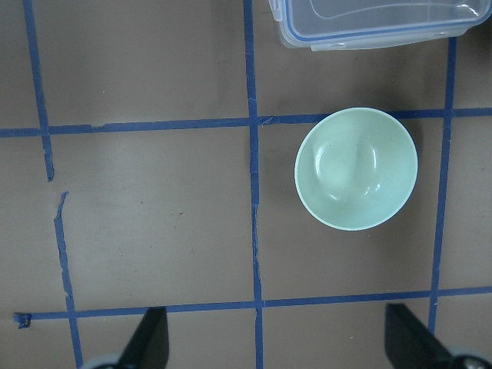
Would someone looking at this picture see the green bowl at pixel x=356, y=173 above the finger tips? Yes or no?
Yes.
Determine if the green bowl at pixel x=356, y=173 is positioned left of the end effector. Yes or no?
no
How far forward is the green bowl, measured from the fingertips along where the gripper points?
The green bowl: 29.1 cm.
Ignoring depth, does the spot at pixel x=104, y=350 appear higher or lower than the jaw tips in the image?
The spot at pixel x=104, y=350 is lower in the image.
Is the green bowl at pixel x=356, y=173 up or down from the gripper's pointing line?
It's up.
